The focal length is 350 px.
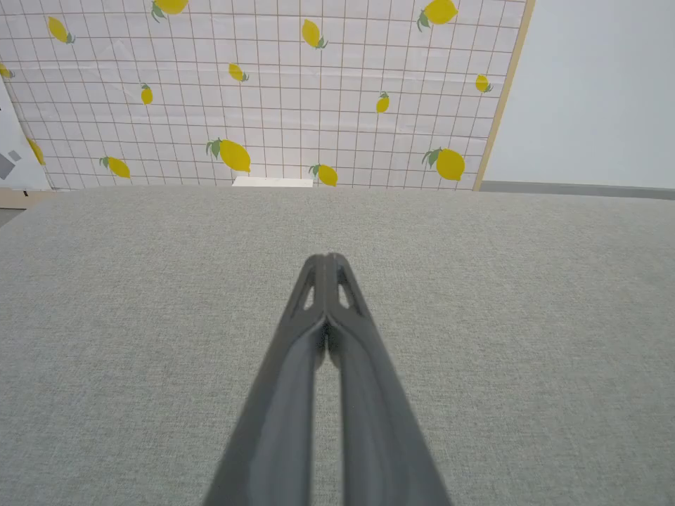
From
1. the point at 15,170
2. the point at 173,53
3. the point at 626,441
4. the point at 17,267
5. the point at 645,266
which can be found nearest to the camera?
the point at 626,441

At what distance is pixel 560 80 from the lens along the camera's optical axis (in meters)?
0.99

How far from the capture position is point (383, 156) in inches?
36.70

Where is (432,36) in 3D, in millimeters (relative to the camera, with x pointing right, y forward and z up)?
(214, 764, 488)

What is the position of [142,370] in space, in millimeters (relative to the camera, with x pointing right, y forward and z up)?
(-133, 225, -80)

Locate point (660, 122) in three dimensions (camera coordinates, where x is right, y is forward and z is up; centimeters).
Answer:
(100.9, 107.9, 40.7)

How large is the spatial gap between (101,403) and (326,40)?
81.1 centimetres

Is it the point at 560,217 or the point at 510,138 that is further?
the point at 510,138

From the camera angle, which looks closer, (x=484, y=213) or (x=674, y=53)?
(x=484, y=213)

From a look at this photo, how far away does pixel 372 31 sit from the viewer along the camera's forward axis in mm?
752

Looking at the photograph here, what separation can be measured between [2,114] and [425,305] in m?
1.17

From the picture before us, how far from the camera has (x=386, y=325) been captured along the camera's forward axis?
10.32 inches

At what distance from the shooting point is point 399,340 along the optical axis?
9.95 inches

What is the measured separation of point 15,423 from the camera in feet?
0.63

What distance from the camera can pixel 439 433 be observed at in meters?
0.21

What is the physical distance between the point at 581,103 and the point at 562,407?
1.14 m

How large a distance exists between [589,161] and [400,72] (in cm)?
77.2

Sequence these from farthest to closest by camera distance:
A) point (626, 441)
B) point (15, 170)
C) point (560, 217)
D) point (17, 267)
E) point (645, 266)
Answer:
point (15, 170) → point (560, 217) → point (645, 266) → point (17, 267) → point (626, 441)

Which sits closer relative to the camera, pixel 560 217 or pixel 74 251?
pixel 74 251

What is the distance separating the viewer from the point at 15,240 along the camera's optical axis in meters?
0.34

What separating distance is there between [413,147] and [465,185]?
19.5 centimetres

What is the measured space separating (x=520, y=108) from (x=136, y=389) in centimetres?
118.7

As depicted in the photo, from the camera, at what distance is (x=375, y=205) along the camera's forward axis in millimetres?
416
